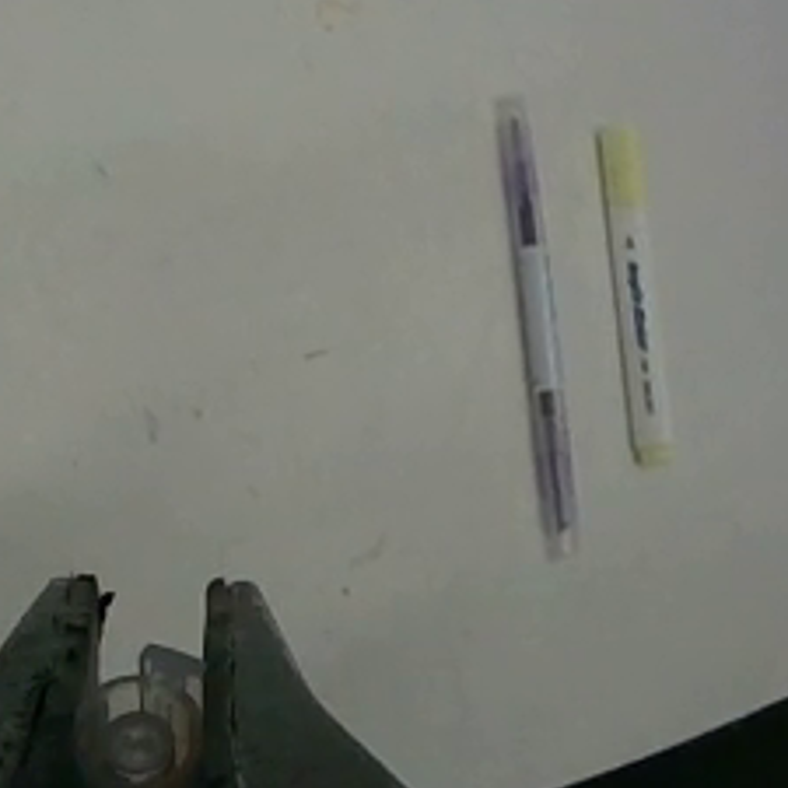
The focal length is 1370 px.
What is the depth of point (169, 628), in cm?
33.7
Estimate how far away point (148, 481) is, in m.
0.341
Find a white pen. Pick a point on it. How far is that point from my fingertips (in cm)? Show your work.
Where the fingertips would meet: at (173, 604), depth ~ 14.8 cm
White pen: at (621, 148), depth ~ 50.4 cm
Forward = object depth - fingertip depth = 50.4 - 14.8 = 35.6 cm
Right of the fingertips ~ 14.6 cm
Down from the fingertips ~ -10.9 cm
Total distance = sqrt(forward**2 + right**2 + down**2) = sqrt(35.6**2 + 14.6**2 + (-10.9)**2) = 40.0 cm
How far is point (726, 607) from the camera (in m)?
0.502
